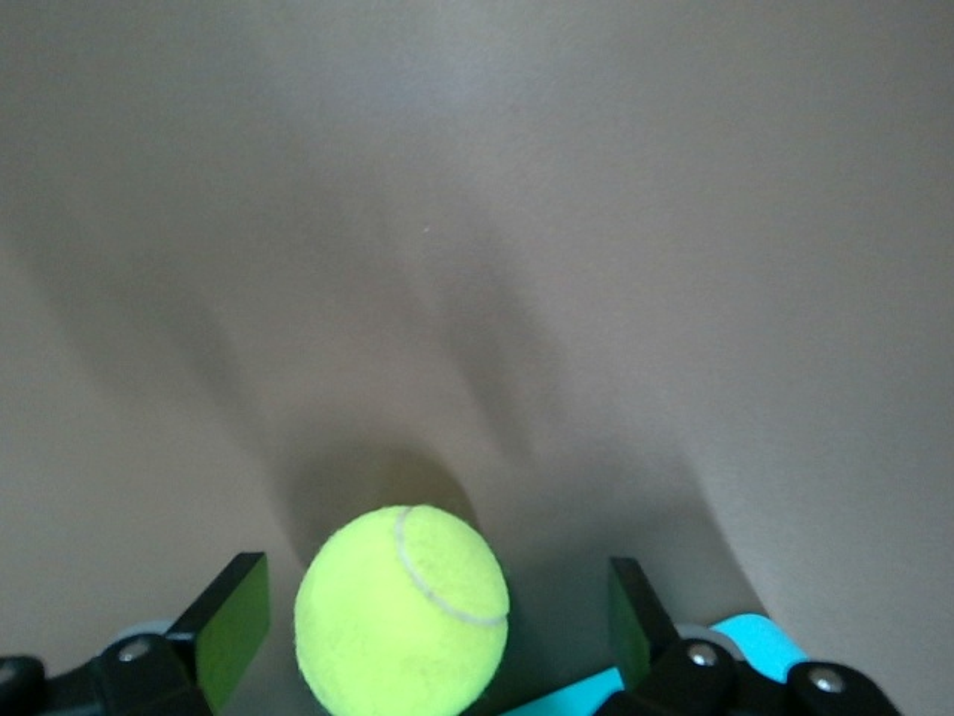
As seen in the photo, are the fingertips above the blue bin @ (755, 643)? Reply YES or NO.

YES.

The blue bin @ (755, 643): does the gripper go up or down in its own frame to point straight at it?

Move down.

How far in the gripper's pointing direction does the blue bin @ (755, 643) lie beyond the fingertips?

2.8 cm or so.

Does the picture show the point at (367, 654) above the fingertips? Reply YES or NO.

NO.

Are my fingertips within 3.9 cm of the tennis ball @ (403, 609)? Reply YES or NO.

YES

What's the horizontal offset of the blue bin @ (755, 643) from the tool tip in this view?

About 10.6 cm right, I think.

